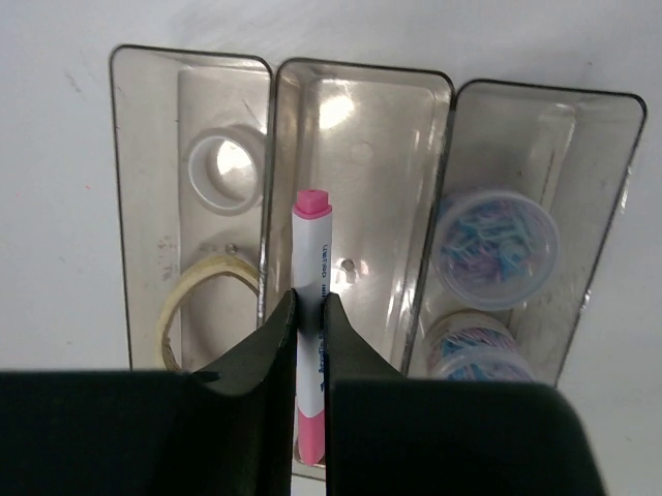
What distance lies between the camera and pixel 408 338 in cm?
21.2

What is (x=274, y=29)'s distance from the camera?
22.4 centimetres

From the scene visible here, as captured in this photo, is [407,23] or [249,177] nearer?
[407,23]

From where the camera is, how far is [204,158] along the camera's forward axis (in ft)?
0.824

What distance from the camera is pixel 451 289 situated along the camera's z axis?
0.203m

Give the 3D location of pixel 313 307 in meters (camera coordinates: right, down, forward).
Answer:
(-0.005, 0.018, 0.130)

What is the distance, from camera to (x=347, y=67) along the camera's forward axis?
0.224m

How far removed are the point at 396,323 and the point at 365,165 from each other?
105 millimetres

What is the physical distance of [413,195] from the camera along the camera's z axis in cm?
24.1

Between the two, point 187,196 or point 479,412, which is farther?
point 187,196

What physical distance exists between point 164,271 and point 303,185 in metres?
0.118

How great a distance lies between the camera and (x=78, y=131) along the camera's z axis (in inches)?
10.22

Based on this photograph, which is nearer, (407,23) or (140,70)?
(407,23)

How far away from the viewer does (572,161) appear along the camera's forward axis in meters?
0.223

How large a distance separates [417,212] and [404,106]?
0.199 ft

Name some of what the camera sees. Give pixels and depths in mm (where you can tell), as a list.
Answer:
- white tape ring (226, 168)
- tinted three-compartment tray (454, 98): 171 mm

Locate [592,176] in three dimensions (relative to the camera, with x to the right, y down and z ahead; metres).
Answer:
(0.147, -0.042, 0.224)

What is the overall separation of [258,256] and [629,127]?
225 millimetres
